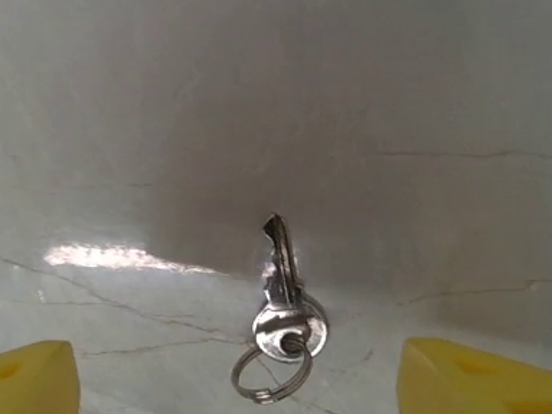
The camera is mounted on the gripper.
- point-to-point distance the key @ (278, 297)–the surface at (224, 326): 1.4 cm
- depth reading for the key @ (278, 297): 11.1 cm
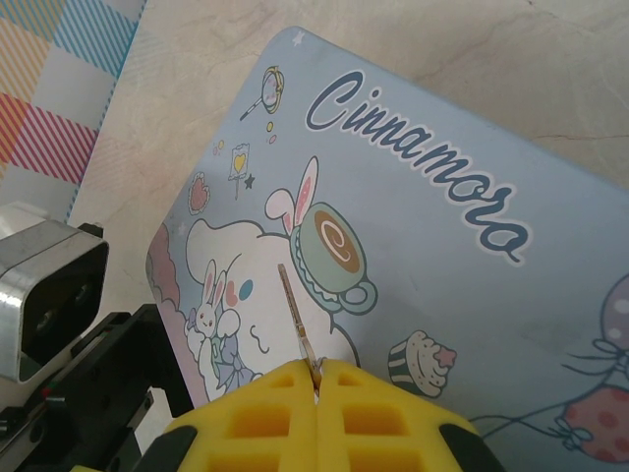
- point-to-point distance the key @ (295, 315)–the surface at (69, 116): 59.7 cm
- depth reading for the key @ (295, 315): 11.7 cm
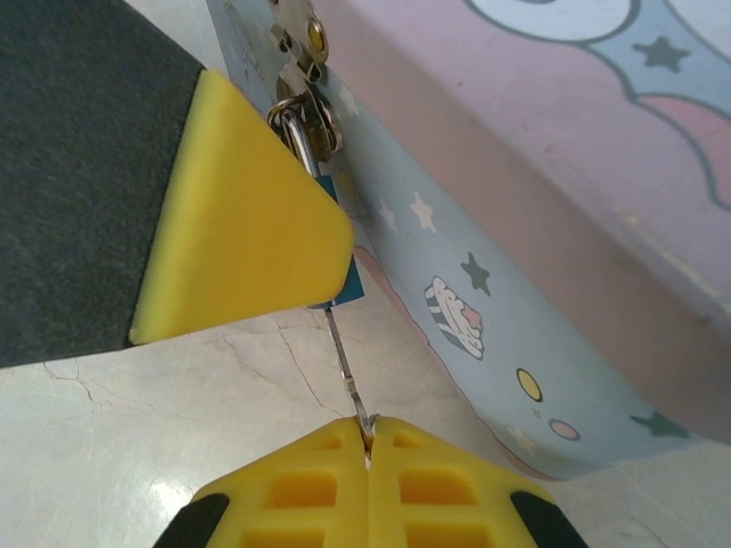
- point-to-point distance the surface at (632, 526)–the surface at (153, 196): 13.4 cm
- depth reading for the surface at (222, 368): 15.5 cm
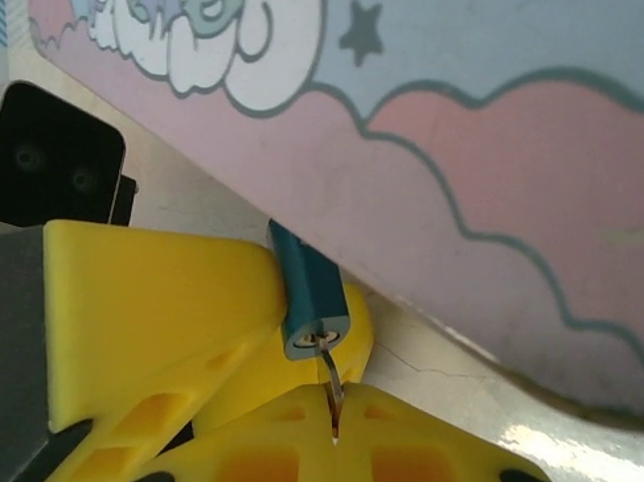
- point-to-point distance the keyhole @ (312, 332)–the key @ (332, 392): 1.2 cm
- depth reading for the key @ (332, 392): 8.7 cm
